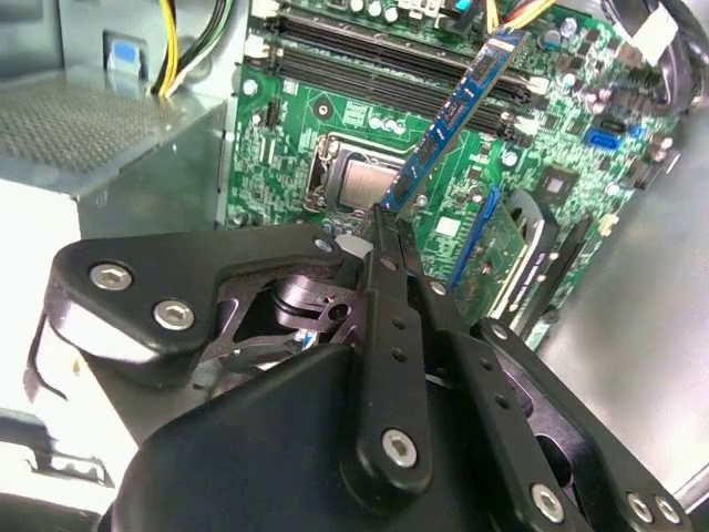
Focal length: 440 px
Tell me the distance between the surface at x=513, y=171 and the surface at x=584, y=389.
about 5.7 in

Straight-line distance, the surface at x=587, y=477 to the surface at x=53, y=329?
about 4.0 in

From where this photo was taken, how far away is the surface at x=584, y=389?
about 10.8 in

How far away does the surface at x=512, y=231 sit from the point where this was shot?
about 8.9 in

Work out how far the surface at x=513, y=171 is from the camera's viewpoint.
about 10.4 in

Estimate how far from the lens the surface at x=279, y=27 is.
about 8.9 in

